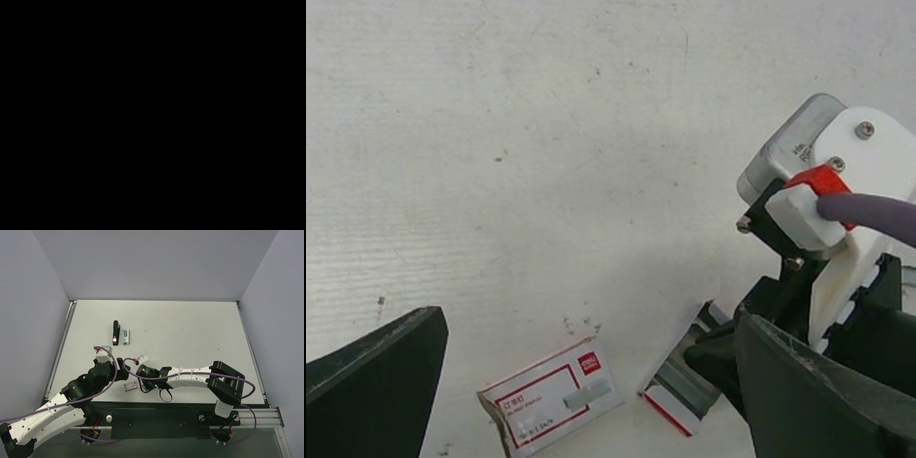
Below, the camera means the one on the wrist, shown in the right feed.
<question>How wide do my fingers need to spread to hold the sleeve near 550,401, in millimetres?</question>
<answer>roughly 39 millimetres</answer>
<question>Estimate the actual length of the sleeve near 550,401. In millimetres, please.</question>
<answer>It comes to about 63 millimetres.</answer>
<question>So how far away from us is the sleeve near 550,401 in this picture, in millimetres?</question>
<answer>Its depth is about 290 millimetres.</answer>
